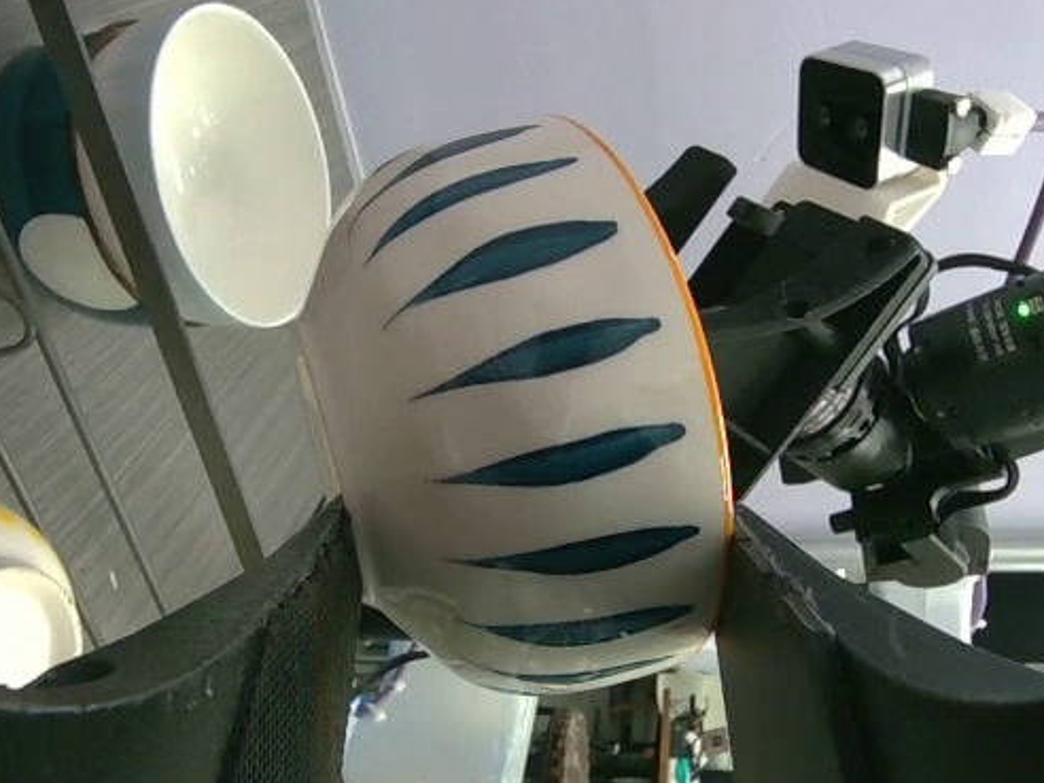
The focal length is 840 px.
How wide is the bowl near <512, 389>, for grasping purposes?
[A] 3.3 centimetres
[B] 6.1 centimetres
[C] 1.8 centimetres
[D] 11.0 centimetres
Answer: B
So how long's the bowl near <512, 389>?
[A] 18.2 centimetres
[B] 36.5 centimetres
[C] 9.0 centimetres
[D] 4.5 centimetres
Answer: C
